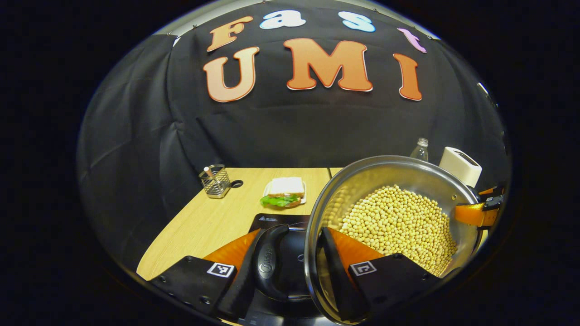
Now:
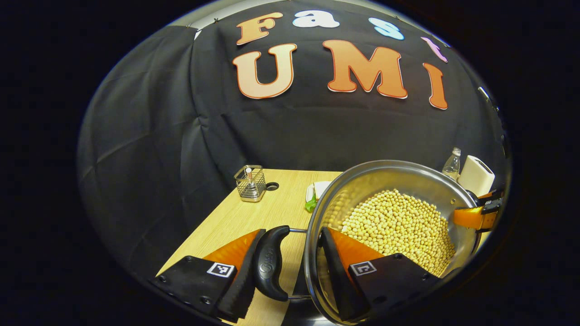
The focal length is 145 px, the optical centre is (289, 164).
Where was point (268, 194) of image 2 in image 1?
[232, 191]
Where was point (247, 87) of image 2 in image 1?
[215, 91]
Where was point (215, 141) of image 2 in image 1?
[190, 144]
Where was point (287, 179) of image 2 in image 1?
[252, 177]
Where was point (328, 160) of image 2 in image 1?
[293, 157]
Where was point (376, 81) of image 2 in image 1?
[337, 76]
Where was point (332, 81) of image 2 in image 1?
[291, 79]
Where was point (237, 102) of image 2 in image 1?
[208, 105]
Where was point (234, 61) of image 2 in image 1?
[204, 67]
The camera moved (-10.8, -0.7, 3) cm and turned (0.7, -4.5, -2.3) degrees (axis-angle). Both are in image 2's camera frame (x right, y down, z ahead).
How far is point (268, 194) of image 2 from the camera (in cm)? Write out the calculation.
Match in image 1: (232, 191)
Lens distortion: too large to triangulate
Depth ≈ 50.7 cm
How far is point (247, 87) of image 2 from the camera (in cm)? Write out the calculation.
Match in image 1: (215, 91)
Lens distortion: too large to triangulate
Depth ≈ 57.9 cm
